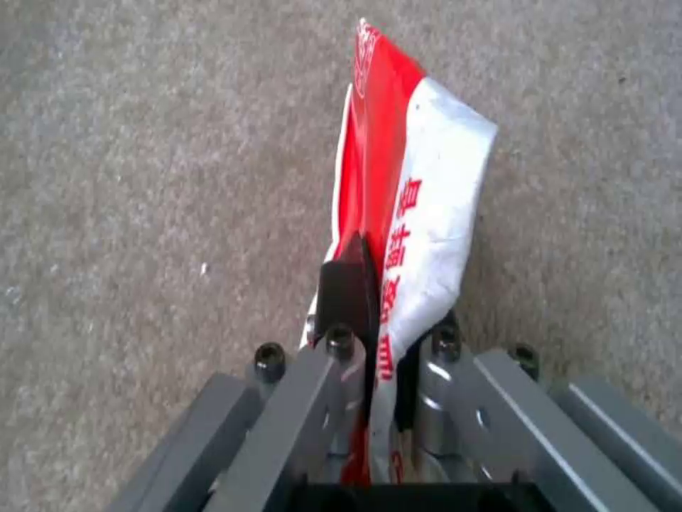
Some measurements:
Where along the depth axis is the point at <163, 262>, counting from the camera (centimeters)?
Estimated at 17.3 cm.
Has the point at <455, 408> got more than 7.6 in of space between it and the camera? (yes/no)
No
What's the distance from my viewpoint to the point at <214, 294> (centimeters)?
16.7 cm, roughly.
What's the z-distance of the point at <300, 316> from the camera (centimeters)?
Depth: 16.3 cm.
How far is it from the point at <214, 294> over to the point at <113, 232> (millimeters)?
62 mm
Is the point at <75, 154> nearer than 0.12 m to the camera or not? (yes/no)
No
